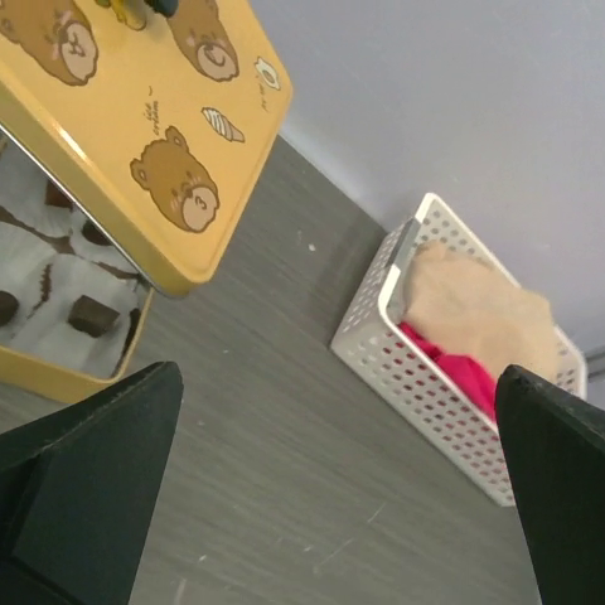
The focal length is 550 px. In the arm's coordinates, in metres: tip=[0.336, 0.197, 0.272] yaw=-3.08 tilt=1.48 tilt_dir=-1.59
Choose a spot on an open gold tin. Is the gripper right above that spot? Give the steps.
Open gold tin: at (5, 356)
Going straight down, the gripper lands at: (49, 528)
Gap right in the picture ~ -0.056 m
Gap up in the picture ~ 0.076 m
Picture right, in the arm's axes = (cos(yaw), sin(yaw)) = (cos(-3.08), sin(-3.08)) = (-0.998, -0.062)
Picture up, in the arm's axes = (-sin(yaw), cos(yaw)) = (0.062, -0.998)
Move = gap right * picture right + gap up * picture up = -0.056 * (-0.998, -0.062) + 0.076 * (0.062, -0.998) = (0.061, -0.072) m
Goal = tip + move = (0.336, 0.197) + (0.061, -0.072) = (0.397, 0.125) m
Distance to move = sqrt(0.061**2 + (-0.072)**2) = 0.094 m
Lined up (within 0.02 m)? 0.094 >= 0.02, so no
